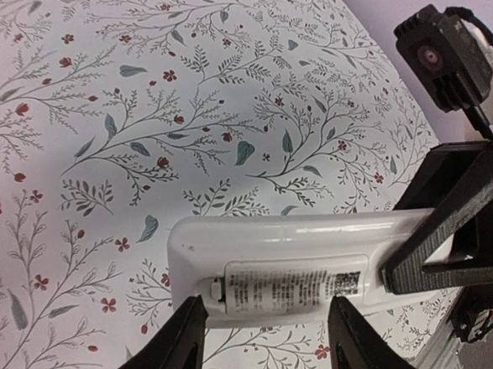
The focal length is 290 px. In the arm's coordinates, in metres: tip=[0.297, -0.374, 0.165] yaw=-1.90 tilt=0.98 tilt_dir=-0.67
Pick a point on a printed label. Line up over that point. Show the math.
Printed label: at (297, 286)
Where the gripper would land: (259, 311)
Gap right in the image ~ 0.012 m
Gap up in the image ~ 0.009 m
Image right, in the arm's axes = (cos(yaw), sin(yaw)) = (cos(-1.90), sin(-1.90)) = (-0.323, -0.946)
Image up, in the arm's axes = (-sin(yaw), cos(yaw)) = (0.946, -0.323)
Move = gap right * image right + gap up * image up = 0.012 * (-0.323, -0.946) + 0.009 * (0.946, -0.323) = (0.005, -0.014) m
Goal = tip + move = (0.297, -0.374) + (0.005, -0.014) = (0.302, -0.388) m
Length of the move = sqrt(0.005**2 + (-0.014)**2) = 0.015 m
Lined up before the move (within 0.02 m)? 0.015 < 0.02, so yes
